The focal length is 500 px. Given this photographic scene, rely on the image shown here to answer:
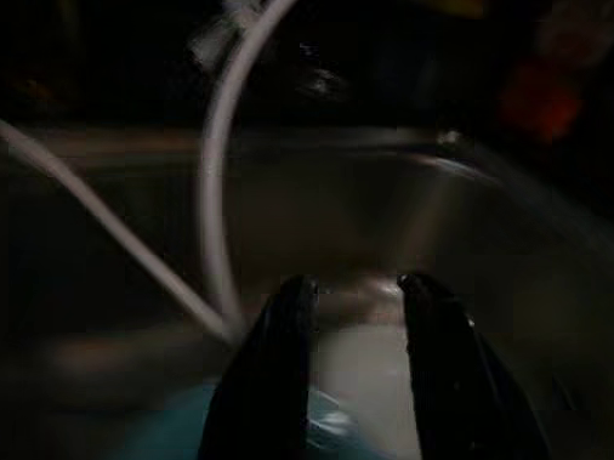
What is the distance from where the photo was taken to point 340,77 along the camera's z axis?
20.70 inches

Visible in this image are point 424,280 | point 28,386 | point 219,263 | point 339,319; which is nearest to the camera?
point 424,280

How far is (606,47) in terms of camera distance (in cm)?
48.8

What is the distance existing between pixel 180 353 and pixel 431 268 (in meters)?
0.288

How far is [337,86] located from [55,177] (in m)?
0.288

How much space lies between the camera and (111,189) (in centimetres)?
37.0

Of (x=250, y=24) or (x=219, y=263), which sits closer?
(x=219, y=263)

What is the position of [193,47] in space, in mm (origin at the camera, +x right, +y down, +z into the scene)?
(-95, -154, 419)

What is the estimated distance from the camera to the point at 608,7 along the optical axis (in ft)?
1.548

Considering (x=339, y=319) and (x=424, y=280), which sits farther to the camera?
(x=339, y=319)

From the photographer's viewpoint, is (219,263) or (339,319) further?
(339,319)

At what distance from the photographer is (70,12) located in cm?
33.8

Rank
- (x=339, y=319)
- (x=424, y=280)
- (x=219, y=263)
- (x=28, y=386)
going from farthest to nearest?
(x=339, y=319) → (x=28, y=386) → (x=219, y=263) → (x=424, y=280)

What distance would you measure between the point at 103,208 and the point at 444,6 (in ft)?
1.201

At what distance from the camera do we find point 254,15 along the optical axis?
0.383m

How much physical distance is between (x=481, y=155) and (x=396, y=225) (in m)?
0.118

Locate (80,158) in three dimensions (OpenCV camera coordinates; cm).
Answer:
(-16.1, -5.1, 35.6)

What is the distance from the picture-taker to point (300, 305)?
97 millimetres

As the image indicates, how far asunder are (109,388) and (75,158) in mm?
193

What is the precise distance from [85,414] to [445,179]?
0.403 m

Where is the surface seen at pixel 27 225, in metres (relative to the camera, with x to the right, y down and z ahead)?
(-0.189, -0.003, 0.339)

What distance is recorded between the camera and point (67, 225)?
1.172 feet

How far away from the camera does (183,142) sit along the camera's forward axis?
39.3cm
